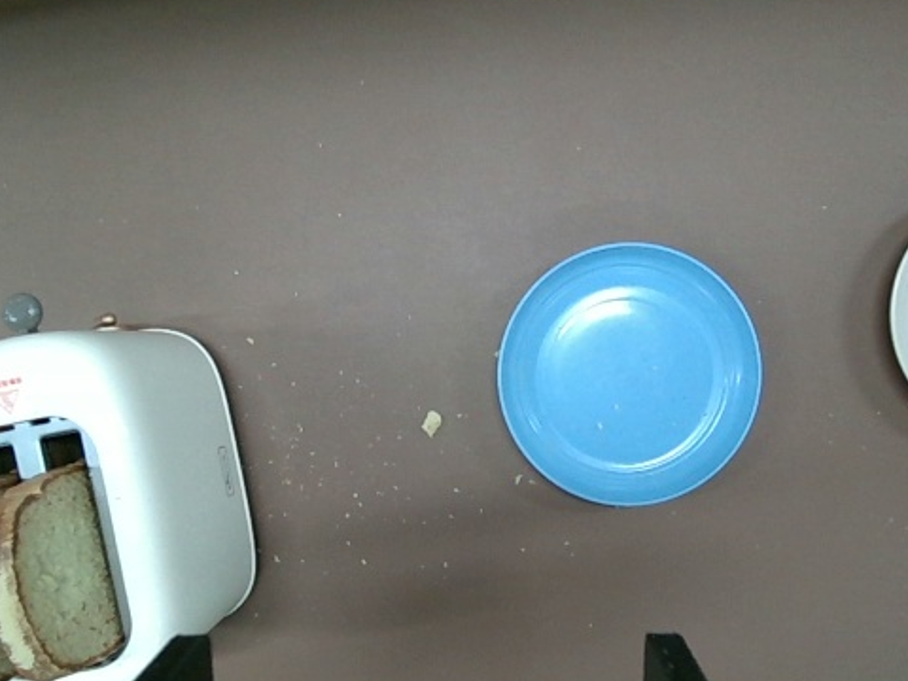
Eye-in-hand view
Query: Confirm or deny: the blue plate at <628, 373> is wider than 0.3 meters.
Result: no
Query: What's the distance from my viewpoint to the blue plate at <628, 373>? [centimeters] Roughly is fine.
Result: Roughly 57 centimeters.
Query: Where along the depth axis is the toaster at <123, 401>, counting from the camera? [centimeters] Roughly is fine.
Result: The camera is 43 centimeters from the toaster at <123, 401>.
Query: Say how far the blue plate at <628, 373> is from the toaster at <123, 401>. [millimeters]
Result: Just about 354 millimeters.
